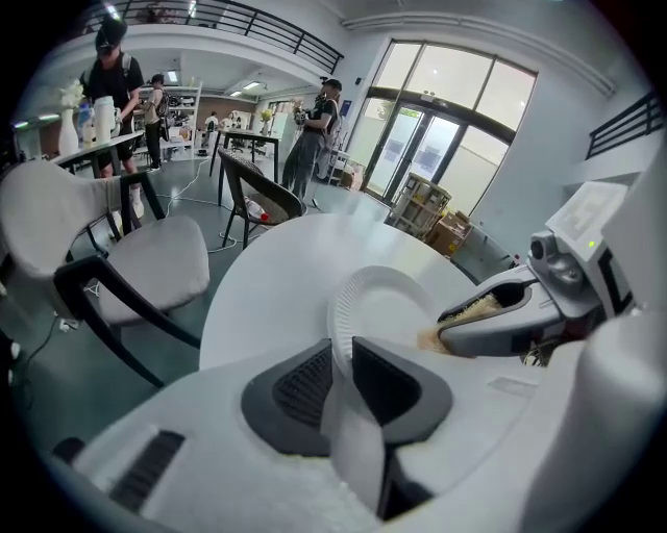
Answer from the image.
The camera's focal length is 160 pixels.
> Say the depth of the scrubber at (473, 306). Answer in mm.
about 122 mm
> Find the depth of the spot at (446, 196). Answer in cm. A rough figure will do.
about 172 cm
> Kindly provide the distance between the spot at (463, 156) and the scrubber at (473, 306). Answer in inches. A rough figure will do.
about 153 in
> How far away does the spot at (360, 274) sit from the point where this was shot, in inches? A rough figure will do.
about 6 in
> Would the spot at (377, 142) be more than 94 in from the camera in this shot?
yes
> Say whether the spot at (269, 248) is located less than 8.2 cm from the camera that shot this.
no
